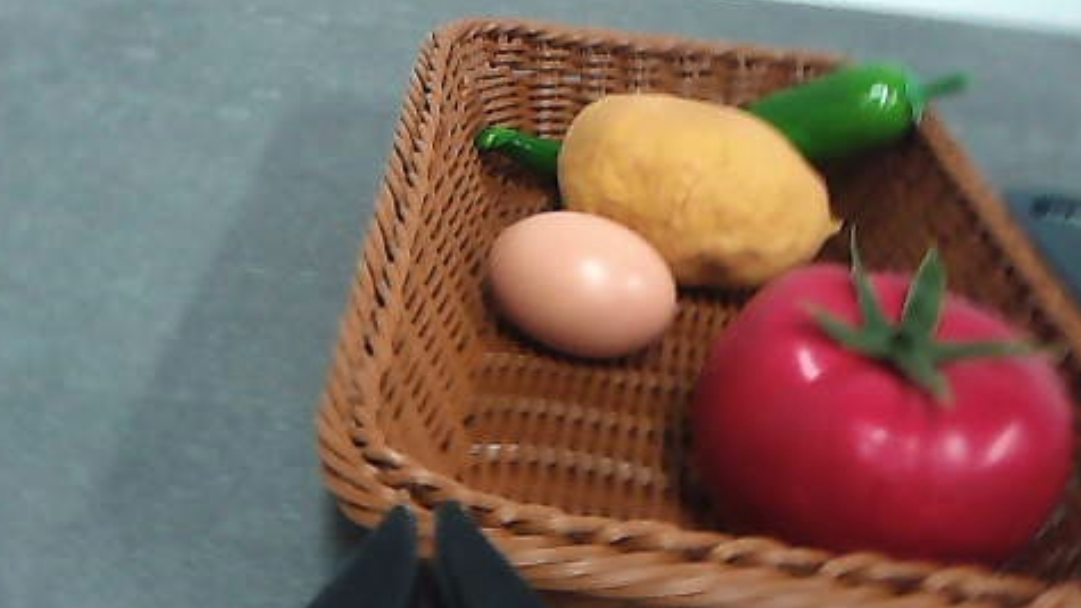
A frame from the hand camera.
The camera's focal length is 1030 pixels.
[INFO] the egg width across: 6 cm
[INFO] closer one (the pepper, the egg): the egg
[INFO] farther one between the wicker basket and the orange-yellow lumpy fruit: the orange-yellow lumpy fruit
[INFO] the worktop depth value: 29 cm
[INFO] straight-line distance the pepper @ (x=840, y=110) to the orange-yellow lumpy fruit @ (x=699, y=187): 8 cm
